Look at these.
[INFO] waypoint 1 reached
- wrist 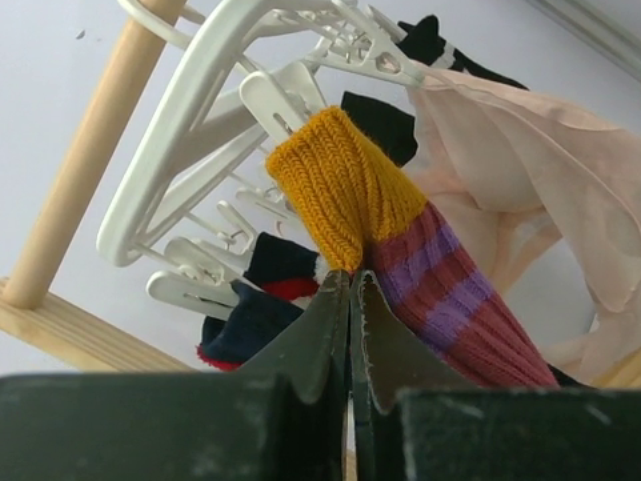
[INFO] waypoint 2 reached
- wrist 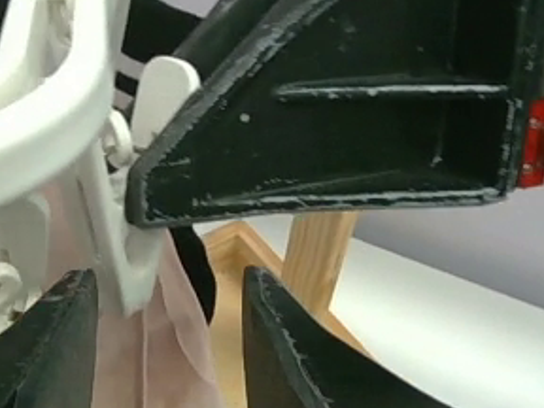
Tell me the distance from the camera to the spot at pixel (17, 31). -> 12.4 cm
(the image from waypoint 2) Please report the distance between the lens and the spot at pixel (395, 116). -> 16.3 cm
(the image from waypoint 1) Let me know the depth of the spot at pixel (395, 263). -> 15.0 cm
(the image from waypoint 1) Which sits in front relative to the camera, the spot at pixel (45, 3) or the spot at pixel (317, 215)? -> the spot at pixel (317, 215)
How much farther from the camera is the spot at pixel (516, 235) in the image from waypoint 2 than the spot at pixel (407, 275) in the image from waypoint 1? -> 59.0 cm
